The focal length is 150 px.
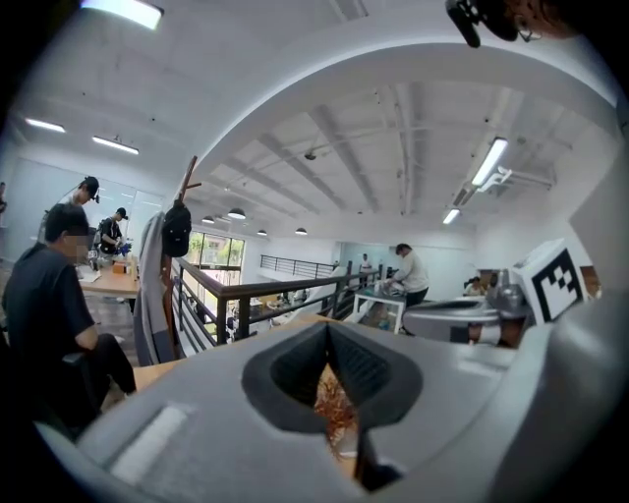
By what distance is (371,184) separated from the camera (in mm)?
3760

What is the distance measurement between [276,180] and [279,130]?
187.5cm

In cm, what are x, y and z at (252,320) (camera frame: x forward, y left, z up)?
(82.0, 41.1, -44.9)

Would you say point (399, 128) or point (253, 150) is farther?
point (253, 150)

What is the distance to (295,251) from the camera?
5.94m

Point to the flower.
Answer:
[335,402]

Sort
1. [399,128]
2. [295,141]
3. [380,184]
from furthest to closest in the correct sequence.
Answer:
1. [380,184]
2. [295,141]
3. [399,128]

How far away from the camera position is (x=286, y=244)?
604.6 centimetres

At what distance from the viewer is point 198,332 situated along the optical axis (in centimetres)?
96.5

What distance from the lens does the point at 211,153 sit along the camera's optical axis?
115.8 cm

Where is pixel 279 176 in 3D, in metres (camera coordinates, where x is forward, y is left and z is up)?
(3.890, 1.103, 2.066)

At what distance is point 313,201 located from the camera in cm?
538.7

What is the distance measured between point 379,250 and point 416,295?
10.923 ft

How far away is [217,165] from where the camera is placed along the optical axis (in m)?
1.37

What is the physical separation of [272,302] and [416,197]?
6897 millimetres

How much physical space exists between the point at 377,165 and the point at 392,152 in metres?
0.54

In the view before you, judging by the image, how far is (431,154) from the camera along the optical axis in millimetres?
2088

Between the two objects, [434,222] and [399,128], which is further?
[434,222]
